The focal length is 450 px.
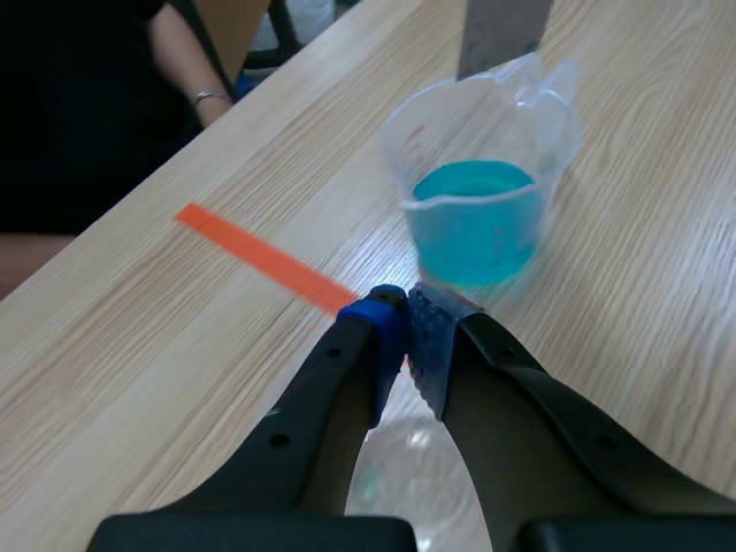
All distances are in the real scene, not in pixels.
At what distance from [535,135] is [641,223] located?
0.306 feet

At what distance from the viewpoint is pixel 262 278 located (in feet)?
1.00

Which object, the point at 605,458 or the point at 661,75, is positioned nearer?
the point at 605,458

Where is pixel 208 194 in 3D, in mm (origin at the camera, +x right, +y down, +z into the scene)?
(-131, -73, 362)

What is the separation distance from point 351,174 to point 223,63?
0.99 m

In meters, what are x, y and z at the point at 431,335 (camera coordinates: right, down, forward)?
(0.015, 0.012, 0.109)

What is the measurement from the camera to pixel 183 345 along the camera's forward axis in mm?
286

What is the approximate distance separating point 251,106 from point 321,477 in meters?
0.42

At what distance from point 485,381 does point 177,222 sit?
12.71 inches

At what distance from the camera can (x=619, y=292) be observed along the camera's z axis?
9.96 inches

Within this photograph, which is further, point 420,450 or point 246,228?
point 246,228

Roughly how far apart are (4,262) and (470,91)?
479 mm

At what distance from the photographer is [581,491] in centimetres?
6.2

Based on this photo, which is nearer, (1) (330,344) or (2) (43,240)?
(1) (330,344)

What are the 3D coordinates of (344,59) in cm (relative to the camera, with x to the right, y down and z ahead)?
(-2.6, -22.1, 43.8)

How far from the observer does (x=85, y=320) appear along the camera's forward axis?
31.2 cm

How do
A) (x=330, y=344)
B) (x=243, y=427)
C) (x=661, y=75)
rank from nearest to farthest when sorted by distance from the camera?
(x=330, y=344) → (x=243, y=427) → (x=661, y=75)

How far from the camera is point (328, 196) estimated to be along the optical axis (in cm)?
33.8

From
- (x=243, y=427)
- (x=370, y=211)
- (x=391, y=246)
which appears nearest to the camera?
(x=243, y=427)

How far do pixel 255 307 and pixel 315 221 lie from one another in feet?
0.25

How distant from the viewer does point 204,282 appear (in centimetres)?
31.3

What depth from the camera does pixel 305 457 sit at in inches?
2.50

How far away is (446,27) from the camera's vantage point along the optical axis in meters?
0.44
